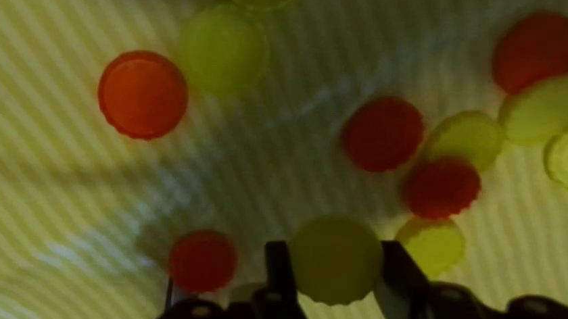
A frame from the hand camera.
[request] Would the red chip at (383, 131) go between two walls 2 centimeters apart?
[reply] No
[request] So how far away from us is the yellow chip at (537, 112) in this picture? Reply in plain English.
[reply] The yellow chip at (537, 112) appears at a camera distance of 19.8 centimeters.
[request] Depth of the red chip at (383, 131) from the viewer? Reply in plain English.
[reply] Looking through the camera, the red chip at (383, 131) is about 19.8 centimeters away.
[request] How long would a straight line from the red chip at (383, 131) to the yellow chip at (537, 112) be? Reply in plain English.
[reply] The 3D distance between the red chip at (383, 131) and the yellow chip at (537, 112) comes to 6.1 centimeters.
